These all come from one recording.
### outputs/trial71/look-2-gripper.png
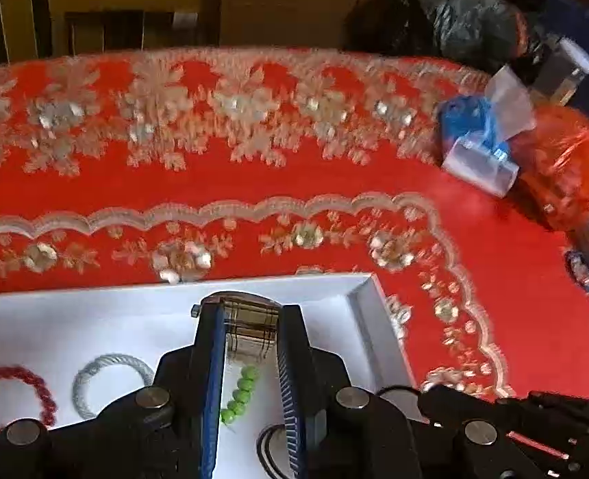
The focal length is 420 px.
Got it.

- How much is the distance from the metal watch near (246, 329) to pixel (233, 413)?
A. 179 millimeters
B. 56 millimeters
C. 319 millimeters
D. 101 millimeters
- A
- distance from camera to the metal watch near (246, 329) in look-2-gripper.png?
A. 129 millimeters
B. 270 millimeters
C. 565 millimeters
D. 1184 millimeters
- A
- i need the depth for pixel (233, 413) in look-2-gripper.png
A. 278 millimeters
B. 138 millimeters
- A
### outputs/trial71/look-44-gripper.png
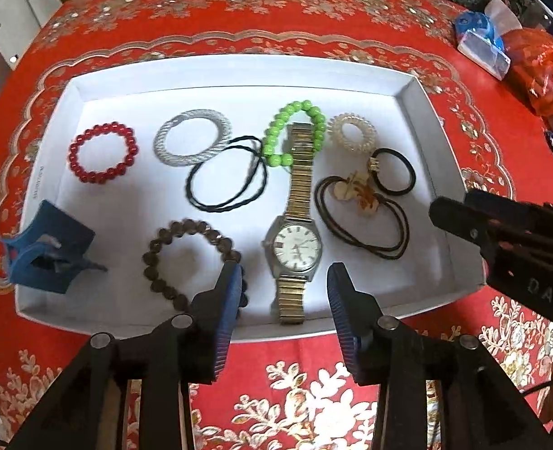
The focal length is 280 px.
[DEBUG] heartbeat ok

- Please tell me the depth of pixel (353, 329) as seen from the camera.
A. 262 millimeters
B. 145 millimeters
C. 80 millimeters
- C
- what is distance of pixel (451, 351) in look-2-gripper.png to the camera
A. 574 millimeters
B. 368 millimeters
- B
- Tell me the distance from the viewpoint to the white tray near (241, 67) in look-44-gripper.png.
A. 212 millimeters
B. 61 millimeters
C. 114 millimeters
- A
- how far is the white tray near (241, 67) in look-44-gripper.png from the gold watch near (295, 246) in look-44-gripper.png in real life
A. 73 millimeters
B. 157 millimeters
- B
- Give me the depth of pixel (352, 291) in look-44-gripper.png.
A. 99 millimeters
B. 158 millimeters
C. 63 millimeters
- A
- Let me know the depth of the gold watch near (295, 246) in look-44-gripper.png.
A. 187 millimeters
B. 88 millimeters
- A
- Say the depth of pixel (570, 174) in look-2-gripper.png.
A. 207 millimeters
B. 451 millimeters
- B
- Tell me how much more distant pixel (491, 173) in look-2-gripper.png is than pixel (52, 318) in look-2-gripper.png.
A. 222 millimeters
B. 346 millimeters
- A
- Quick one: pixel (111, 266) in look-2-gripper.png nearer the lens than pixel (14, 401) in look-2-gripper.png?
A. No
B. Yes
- A
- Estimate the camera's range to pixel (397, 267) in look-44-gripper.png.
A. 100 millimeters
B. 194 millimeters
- B
